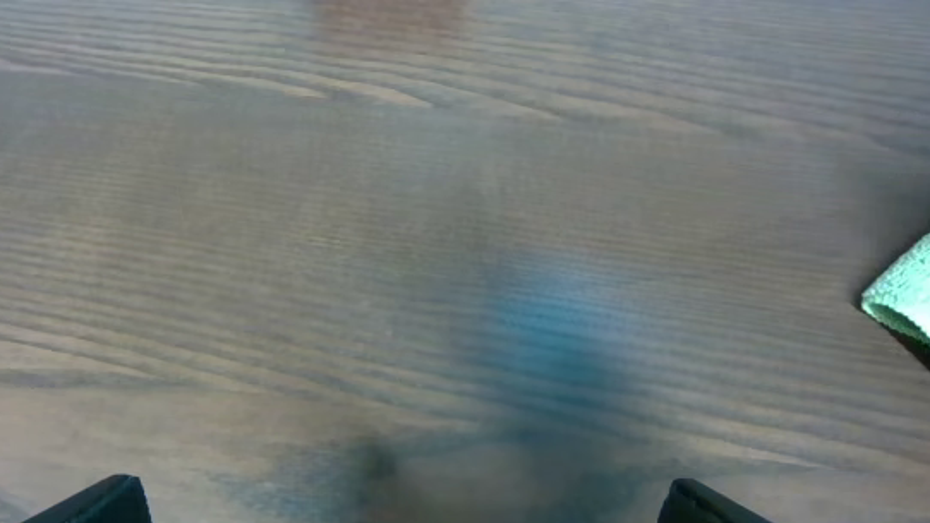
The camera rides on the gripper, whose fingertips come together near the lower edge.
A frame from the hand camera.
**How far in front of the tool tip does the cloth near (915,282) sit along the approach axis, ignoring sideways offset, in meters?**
About 0.142 m

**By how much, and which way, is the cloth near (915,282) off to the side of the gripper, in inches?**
Right 8.5 in

